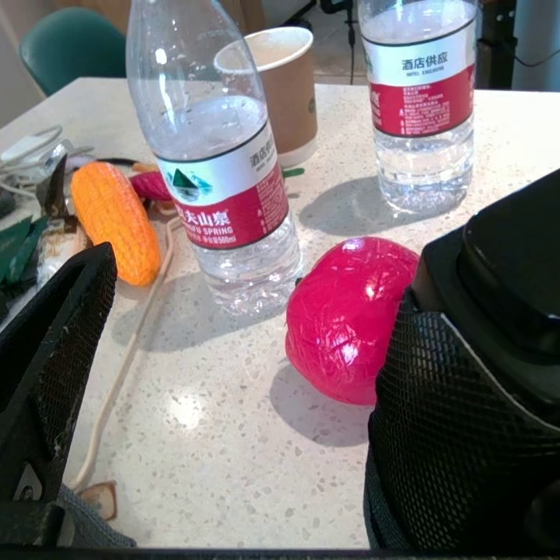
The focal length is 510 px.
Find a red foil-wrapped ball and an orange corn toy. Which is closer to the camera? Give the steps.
Red foil-wrapped ball: pixel (345, 298), depth ≈ 22.4 cm
Orange corn toy: pixel (110, 212), depth ≈ 37.2 cm
Compare the depths: 22.4 < 37.2
Answer: red foil-wrapped ball
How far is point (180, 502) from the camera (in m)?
0.24
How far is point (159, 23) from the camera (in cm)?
21.2
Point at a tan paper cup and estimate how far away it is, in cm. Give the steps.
Location: (280, 45)
Opposite edges: (276, 28), (311, 154)
Apparent size = √((311 - 276)² + (154 - 28)²) = 131 px
Physical size ≈ 10.4 cm
Distance = focal length · physical size / apparent size = 510 · 10.4 / 131 = 40.5 cm
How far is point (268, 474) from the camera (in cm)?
24.5
